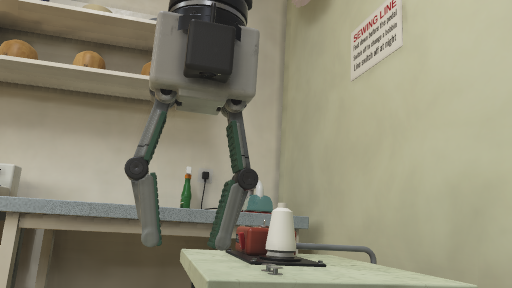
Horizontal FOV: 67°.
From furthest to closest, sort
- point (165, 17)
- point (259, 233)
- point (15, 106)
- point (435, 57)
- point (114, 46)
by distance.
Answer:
point (114, 46) → point (15, 106) → point (435, 57) → point (259, 233) → point (165, 17)

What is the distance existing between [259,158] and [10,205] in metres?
1.24

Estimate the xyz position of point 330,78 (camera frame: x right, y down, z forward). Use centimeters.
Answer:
(31.7, -27.9, 163.2)

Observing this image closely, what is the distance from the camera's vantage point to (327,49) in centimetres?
169.8

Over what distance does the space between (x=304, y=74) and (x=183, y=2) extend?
171.7 cm

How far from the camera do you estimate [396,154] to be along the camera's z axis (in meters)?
1.11

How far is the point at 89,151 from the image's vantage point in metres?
1.96

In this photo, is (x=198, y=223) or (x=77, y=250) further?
(x=77, y=250)

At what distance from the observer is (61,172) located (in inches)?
75.04

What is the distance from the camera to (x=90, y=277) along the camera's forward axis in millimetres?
1852

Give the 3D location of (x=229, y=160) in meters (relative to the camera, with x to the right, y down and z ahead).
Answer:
(-0.147, 0.092, 2.130)

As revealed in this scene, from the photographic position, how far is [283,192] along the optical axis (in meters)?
2.08

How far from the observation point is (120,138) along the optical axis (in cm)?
200.7

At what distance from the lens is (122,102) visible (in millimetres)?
2044

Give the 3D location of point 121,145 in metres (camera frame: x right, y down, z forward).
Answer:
(-0.702, 0.008, 2.002)

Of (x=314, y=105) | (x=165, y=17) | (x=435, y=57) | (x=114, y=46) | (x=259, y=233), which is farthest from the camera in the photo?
(x=114, y=46)

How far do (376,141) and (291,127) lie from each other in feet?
2.85

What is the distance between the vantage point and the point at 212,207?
2.06m

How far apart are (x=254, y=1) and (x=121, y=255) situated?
5.368 ft

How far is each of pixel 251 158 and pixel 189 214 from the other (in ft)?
2.67

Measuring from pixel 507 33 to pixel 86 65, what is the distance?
164.4 centimetres

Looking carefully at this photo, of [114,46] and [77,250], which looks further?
[114,46]

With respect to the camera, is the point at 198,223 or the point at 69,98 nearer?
the point at 198,223
